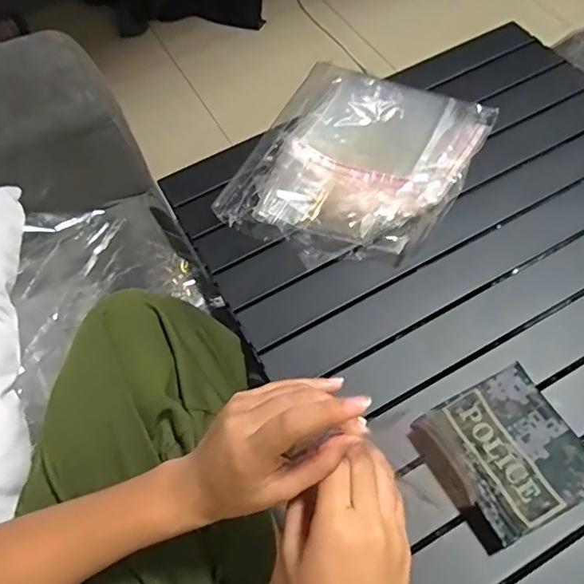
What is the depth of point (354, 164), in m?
0.652
